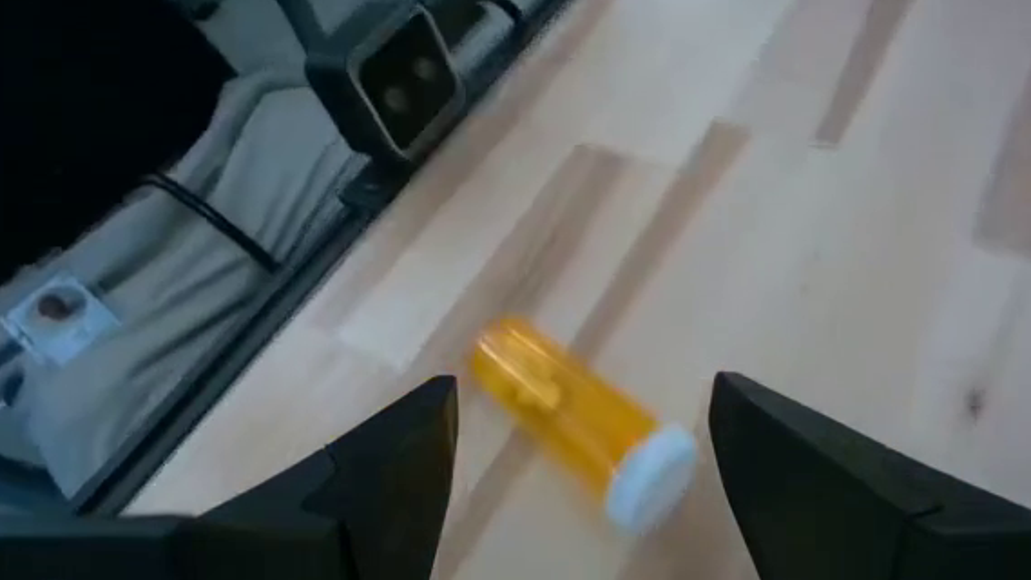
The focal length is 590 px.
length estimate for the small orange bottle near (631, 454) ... 3 inches
